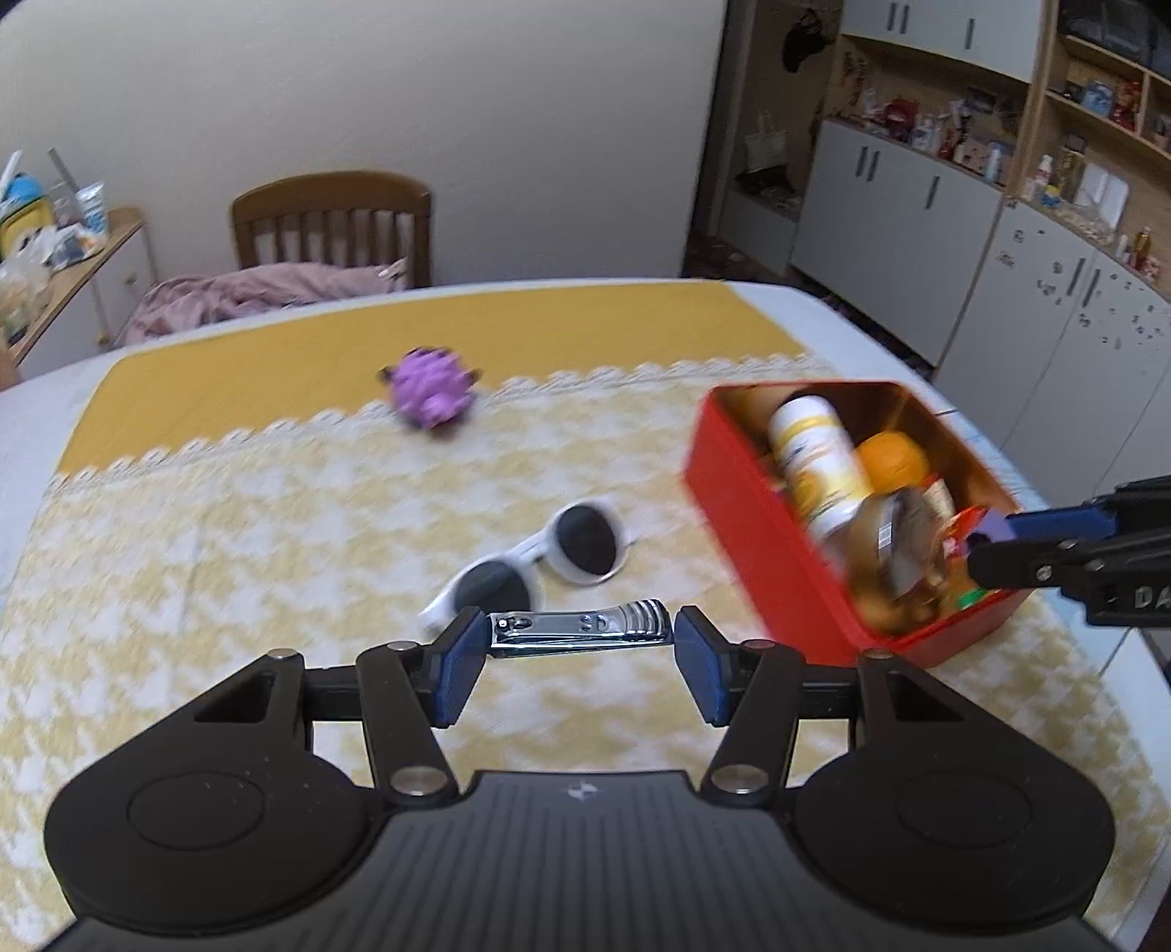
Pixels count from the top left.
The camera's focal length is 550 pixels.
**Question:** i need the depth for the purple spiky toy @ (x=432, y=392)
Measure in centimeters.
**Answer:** 33.0 centimeters

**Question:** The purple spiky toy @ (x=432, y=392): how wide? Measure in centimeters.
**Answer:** 5.2 centimeters

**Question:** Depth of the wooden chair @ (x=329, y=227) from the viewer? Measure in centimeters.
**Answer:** 92.7 centimeters

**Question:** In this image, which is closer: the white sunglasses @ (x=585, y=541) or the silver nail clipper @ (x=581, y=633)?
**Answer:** the silver nail clipper

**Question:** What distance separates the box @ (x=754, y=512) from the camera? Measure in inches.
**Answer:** 10.4 inches

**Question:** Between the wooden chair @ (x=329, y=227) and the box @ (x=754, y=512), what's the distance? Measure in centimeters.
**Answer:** 103.5 centimeters

